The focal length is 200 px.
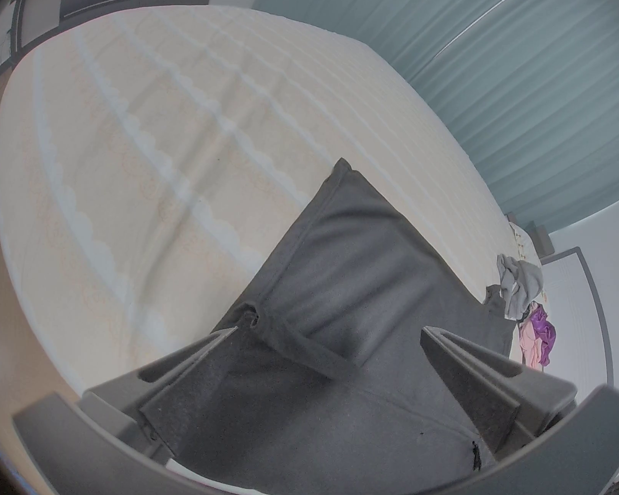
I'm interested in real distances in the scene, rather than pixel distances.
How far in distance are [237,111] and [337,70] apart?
333 millimetres

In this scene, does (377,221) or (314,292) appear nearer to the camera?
(314,292)

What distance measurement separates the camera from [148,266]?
0.361 ft

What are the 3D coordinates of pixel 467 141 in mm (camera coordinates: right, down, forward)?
(1113, -754, 1028)

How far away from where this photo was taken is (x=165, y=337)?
0.103m

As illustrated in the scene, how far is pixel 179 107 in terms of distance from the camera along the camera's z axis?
0.149 meters

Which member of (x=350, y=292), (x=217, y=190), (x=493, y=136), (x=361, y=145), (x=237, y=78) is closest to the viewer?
(x=217, y=190)

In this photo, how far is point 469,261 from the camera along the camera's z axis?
329 mm

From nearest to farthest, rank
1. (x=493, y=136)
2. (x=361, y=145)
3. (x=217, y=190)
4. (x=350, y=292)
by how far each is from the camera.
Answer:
(x=217, y=190), (x=350, y=292), (x=361, y=145), (x=493, y=136)

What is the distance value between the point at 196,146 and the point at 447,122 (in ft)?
5.197

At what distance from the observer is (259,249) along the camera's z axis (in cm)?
15.0

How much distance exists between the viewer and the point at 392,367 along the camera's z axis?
164mm

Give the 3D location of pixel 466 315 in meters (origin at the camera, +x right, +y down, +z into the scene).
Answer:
(0.250, 0.114, 0.253)

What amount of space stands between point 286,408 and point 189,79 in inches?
12.68

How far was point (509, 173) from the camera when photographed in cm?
96.6

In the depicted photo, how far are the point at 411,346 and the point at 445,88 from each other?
156.5cm

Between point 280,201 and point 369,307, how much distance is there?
0.125 meters

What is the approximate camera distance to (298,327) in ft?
0.458

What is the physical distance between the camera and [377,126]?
32.1 centimetres

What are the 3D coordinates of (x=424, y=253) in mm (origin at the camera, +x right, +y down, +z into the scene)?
(154, 10, 239)

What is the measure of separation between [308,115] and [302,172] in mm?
105

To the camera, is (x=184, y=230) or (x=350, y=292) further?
(x=350, y=292)

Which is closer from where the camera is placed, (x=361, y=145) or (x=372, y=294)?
(x=372, y=294)
